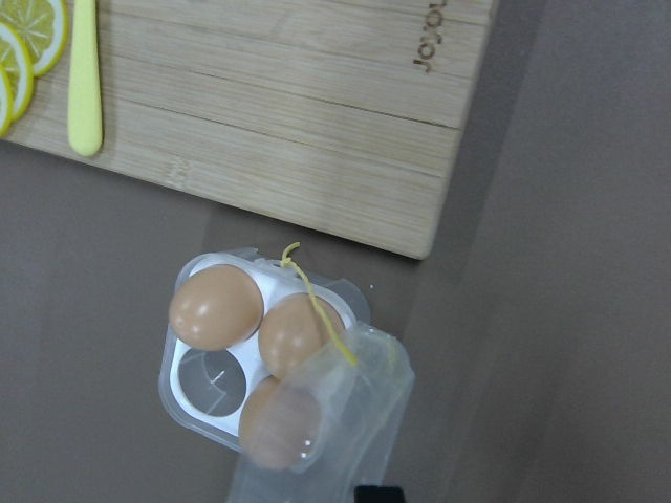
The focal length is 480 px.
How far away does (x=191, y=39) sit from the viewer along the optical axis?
25.8 cm

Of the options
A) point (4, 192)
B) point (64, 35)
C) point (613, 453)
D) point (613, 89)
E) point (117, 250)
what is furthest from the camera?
point (4, 192)

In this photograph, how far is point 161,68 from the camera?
0.874 feet

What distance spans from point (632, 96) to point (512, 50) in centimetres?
5.7

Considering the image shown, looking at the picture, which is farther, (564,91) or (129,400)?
(129,400)

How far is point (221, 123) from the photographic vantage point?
0.854ft

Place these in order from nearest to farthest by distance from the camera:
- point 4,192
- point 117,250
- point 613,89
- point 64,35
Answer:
1. point 613,89
2. point 64,35
3. point 117,250
4. point 4,192

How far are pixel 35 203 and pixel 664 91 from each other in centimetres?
37.1

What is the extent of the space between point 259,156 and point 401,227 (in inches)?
3.32

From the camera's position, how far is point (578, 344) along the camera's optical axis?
238 mm

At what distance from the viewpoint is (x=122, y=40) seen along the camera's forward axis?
271 mm

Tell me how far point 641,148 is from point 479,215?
0.075 metres

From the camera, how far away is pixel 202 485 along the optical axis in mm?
324

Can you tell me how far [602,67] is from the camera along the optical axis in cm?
21.6

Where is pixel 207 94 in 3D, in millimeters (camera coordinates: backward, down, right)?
(-260, -84, -69)

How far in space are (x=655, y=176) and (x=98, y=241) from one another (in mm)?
318

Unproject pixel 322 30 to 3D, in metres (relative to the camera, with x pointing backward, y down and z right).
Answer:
(-0.236, -0.107, -0.007)

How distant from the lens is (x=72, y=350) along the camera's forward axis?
34.1cm

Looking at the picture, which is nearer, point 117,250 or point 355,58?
point 355,58

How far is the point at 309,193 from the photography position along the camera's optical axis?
251 millimetres

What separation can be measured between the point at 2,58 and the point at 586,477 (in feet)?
1.328

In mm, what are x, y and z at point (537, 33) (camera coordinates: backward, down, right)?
(-221, -99, 92)

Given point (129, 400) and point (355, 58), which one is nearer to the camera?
point (355, 58)
